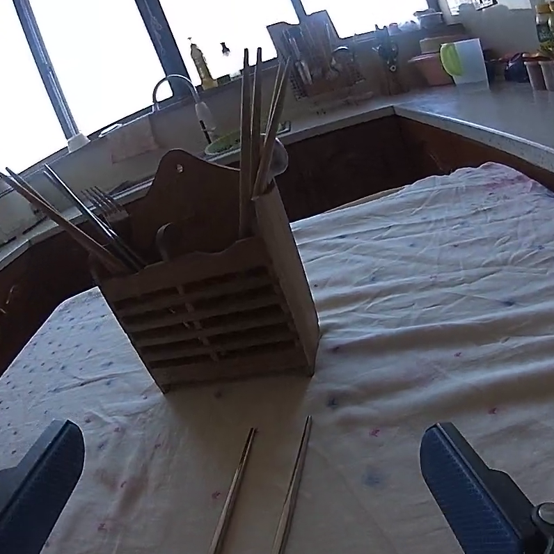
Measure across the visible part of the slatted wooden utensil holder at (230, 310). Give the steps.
Physical size ≈ 18.4 cm
Edge pixels: (191, 155), (217, 381)
Size in pixels = √((217 - 191)² + (381 - 155)²) = 227 px
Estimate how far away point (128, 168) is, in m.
1.91
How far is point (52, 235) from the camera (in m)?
1.52
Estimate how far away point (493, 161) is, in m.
0.62
